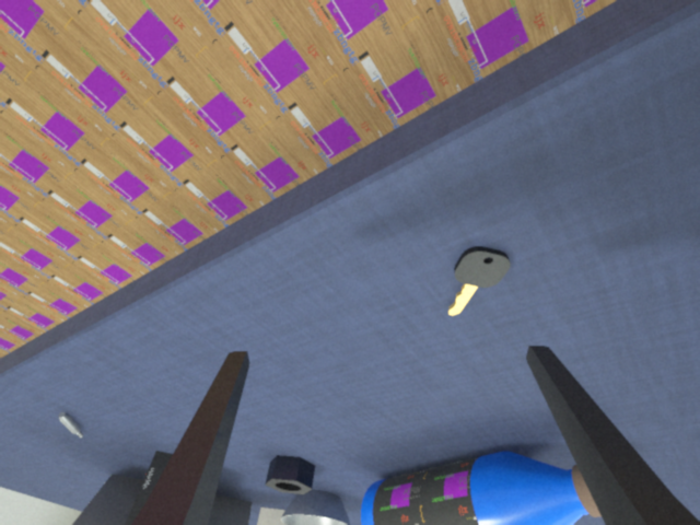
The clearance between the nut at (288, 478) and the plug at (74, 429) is 6.9 in.
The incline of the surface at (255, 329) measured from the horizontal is 0 degrees.
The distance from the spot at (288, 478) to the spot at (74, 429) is 7.7 in.
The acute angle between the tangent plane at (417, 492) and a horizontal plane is 80 degrees.
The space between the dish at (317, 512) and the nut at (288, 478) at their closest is 1.8 in.
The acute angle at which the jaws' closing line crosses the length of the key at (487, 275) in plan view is 77 degrees.
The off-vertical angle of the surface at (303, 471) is 1 degree.
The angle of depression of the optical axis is 44 degrees.
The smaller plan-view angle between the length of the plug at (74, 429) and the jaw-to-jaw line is 82 degrees.
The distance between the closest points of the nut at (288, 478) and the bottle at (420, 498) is 1.8 in.
